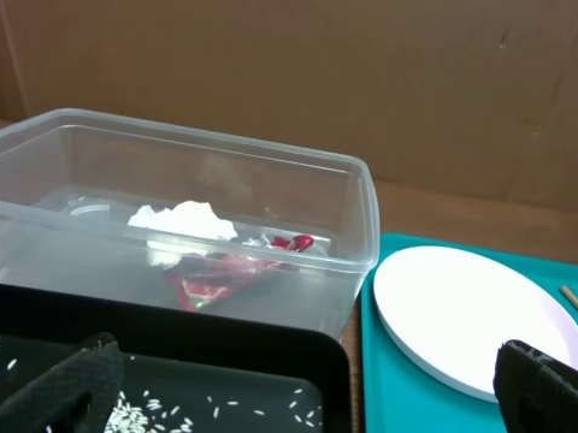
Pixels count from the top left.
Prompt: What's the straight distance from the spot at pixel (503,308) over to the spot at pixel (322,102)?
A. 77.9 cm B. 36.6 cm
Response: B

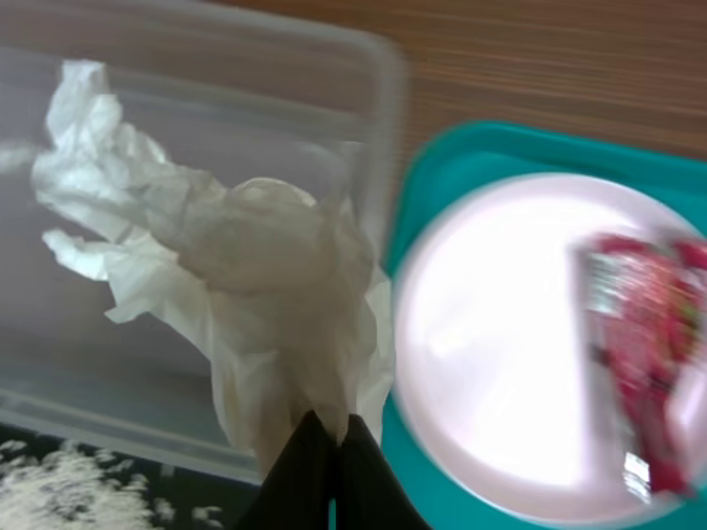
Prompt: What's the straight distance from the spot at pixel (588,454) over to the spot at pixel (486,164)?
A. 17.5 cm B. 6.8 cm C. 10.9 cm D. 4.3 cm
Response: A

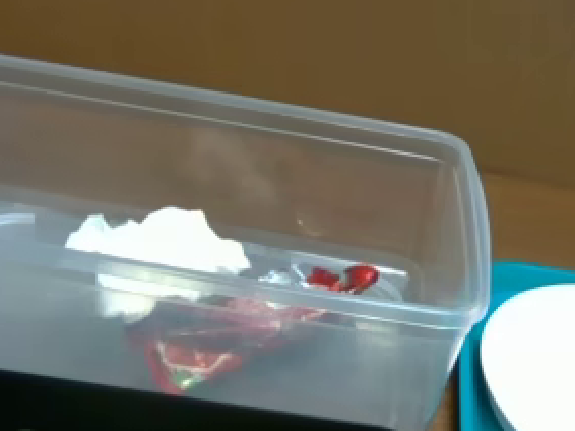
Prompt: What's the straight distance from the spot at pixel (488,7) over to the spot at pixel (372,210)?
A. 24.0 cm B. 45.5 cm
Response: A

